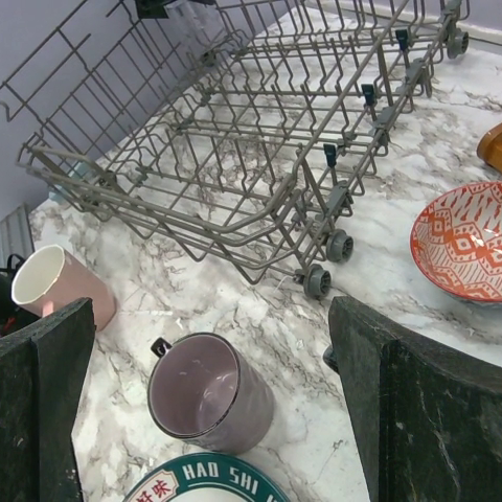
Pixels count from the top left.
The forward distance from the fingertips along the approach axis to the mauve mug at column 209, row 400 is 6.8 centimeters.
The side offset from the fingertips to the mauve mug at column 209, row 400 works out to 1.3 centimeters to the left.
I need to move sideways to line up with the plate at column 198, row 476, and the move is 2.2 centimeters to the left.
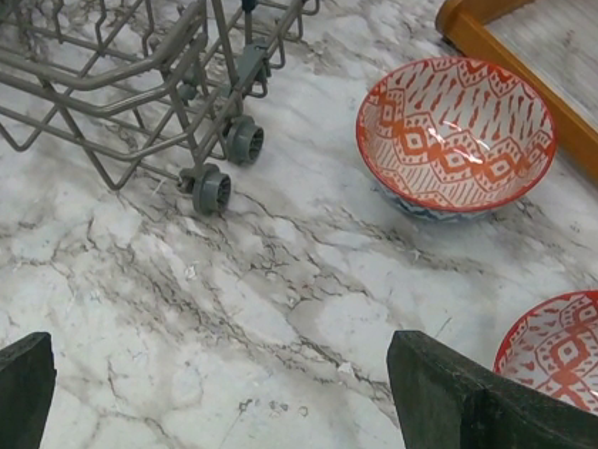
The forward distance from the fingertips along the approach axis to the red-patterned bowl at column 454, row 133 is 23.9 centimeters.
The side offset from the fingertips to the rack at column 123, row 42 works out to 9.7 centimeters to the left.
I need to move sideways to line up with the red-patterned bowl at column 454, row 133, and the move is 15.5 centimeters to the right.
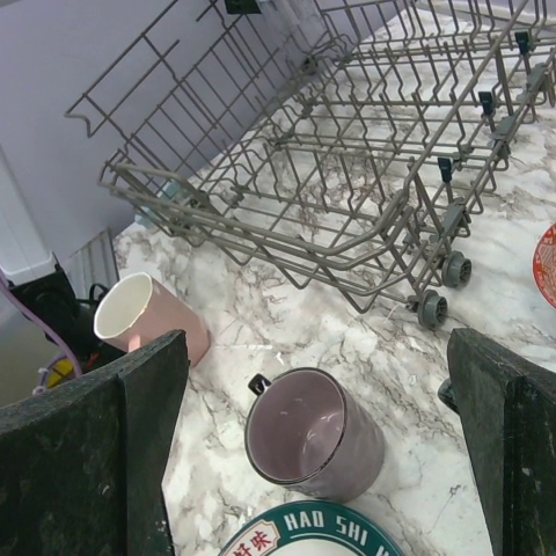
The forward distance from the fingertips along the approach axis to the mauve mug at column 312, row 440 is 7.1 centimeters.
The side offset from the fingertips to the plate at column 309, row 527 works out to 1.7 centimeters to the left.
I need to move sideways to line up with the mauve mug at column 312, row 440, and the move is 1.7 centimeters to the left.
